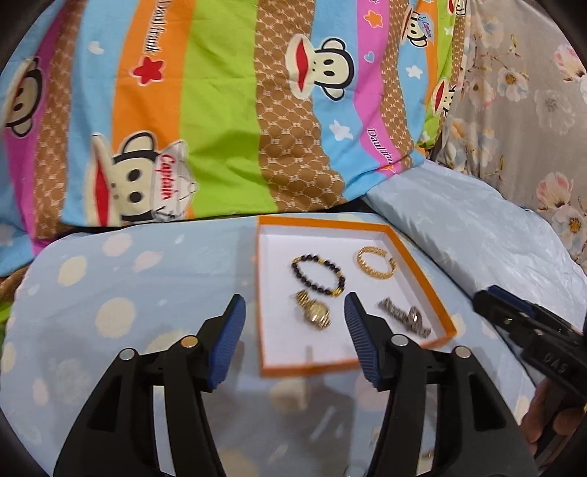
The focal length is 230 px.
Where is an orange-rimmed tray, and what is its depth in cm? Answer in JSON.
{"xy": [418, 273], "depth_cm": 26.4}
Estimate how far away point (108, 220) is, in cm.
28.3
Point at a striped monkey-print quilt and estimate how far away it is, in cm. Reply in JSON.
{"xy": [219, 109], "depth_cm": 34.6}
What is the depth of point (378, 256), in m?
0.32
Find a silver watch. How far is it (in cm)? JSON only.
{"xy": [407, 319], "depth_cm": 21.9}
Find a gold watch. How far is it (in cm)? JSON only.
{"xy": [315, 311], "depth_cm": 21.3}
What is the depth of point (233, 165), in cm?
38.9
